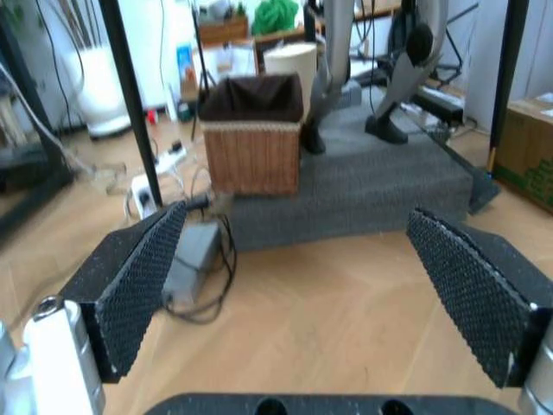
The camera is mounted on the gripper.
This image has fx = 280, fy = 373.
[request] How far does the camera sit from the point at (314,382) in m?
[reply] 0.60
[request] How far does the camera sit from the point at (44,35) in m?
[reply] 2.31
[request] How far does the camera sit from the point at (174,106) in m?
[reply] 2.36
[request] How far does the camera sit from the point at (394,237) in m?
[reply] 0.89
[request] How far does the camera sit from the point at (17,120) in m?
[reply] 1.82
[request] How far does the camera sit from the point at (248,72) in m?
[reply] 2.11
[request] For this image, determine the depth of the point at (115,141). Measure in m.
[reply] 2.17
